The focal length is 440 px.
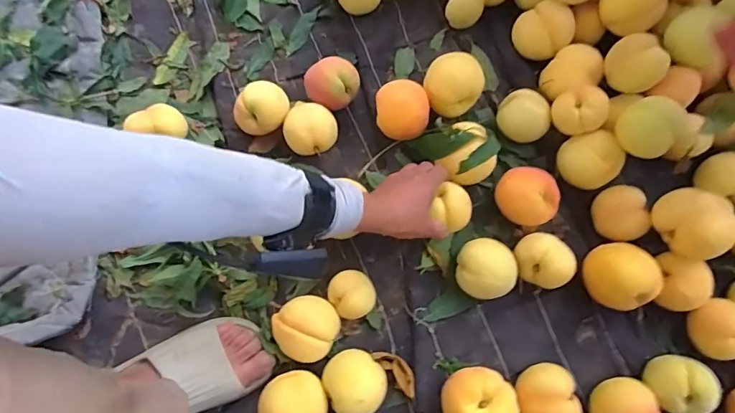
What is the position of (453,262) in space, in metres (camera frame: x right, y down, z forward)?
(0.112, 0.073, 0.580)

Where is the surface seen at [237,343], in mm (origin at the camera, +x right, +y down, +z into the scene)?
(-155, 164, 531)

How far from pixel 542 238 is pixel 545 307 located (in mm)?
94

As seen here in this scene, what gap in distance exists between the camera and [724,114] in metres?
0.571

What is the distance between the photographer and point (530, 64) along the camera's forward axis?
628 mm

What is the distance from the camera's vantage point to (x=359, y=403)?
0.490 m

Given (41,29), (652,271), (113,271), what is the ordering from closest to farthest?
(652,271), (113,271), (41,29)

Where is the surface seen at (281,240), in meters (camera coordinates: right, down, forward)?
(-0.075, 0.030, 0.387)

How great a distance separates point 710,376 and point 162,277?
64.2 centimetres

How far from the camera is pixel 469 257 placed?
1.773 ft

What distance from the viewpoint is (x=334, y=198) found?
0.391 m

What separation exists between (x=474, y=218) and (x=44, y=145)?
493mm

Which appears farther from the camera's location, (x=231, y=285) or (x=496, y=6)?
(x=496, y=6)

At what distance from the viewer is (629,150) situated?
54.9 cm

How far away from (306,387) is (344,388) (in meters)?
0.042

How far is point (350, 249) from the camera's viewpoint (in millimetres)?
583

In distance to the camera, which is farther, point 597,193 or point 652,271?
point 597,193

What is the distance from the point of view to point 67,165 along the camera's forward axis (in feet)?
0.692

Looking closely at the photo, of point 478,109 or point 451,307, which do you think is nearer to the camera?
point 451,307

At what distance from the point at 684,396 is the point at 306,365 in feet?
1.389

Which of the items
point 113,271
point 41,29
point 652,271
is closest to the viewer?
point 652,271

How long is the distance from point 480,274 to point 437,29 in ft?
1.217

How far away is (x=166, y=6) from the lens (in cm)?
67.5
